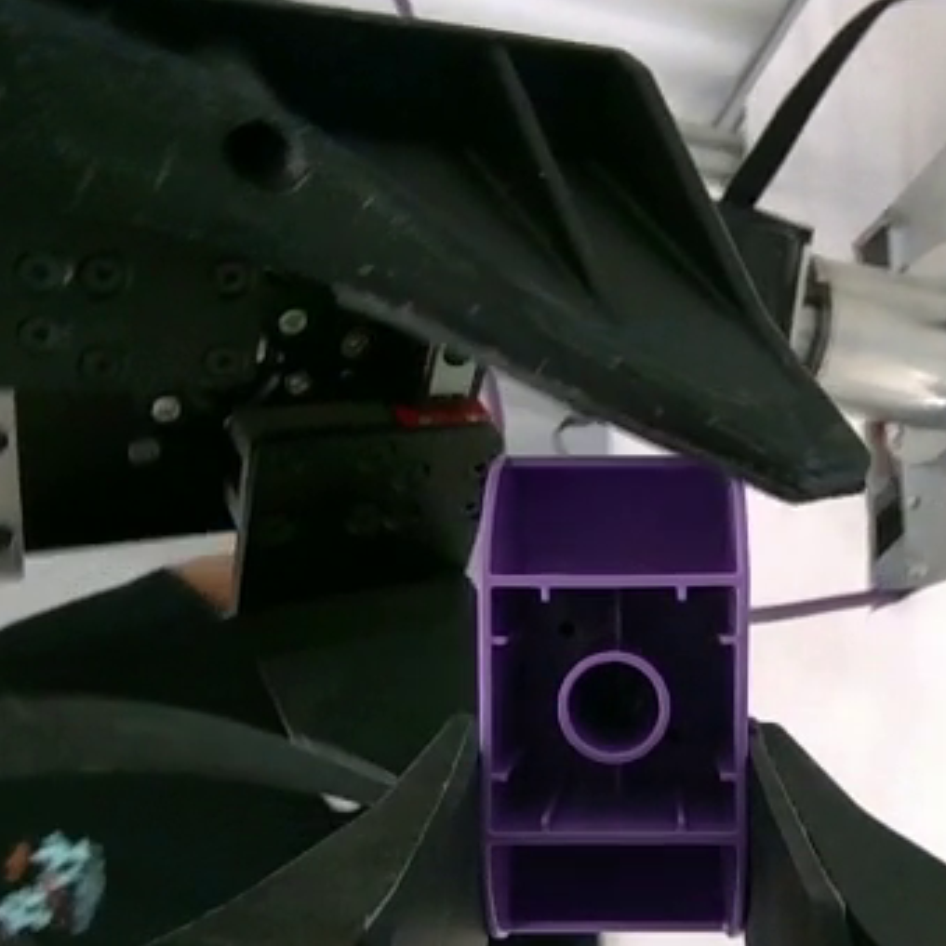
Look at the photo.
The breadth of the purple lego is about 3.0 cm.
The maximum extent of the purple lego is roughly 5.9 cm.
The distance from the camera to the purple lego is 13.4 cm.
